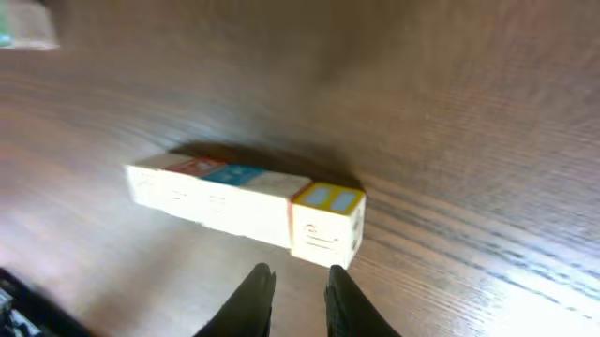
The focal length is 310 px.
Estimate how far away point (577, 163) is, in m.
0.117
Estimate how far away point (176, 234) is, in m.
0.249
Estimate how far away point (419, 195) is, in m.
0.149
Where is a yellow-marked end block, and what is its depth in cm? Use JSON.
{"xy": [328, 206], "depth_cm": 14.6}
